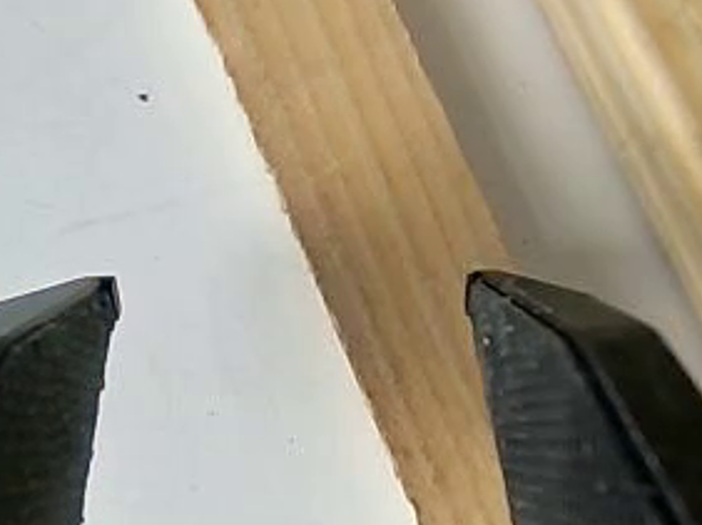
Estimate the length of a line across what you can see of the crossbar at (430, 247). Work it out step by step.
True span ≈ 2.7 cm
Edge pixels: (321, 294), (495, 221)
Apparent span = √((495 - 321)² + (294 - 221)²) = 189 px
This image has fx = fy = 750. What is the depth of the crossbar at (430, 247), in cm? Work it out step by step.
Distance = focal length · true span / apparent span = 750 · 2.7 / 189 = 10.7 cm
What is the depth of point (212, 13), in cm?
11.5
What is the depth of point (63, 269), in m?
0.116
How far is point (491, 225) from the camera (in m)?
0.109
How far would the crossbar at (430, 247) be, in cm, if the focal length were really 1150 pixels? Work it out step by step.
Distance = focal length · true span / apparent span = 1150 · 2.7 / 189 = 16.4 cm
